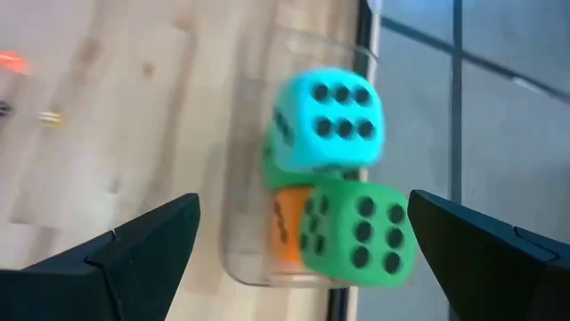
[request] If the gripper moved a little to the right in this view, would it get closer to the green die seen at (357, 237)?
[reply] yes
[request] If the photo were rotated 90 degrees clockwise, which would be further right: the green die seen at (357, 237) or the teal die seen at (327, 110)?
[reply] the teal die
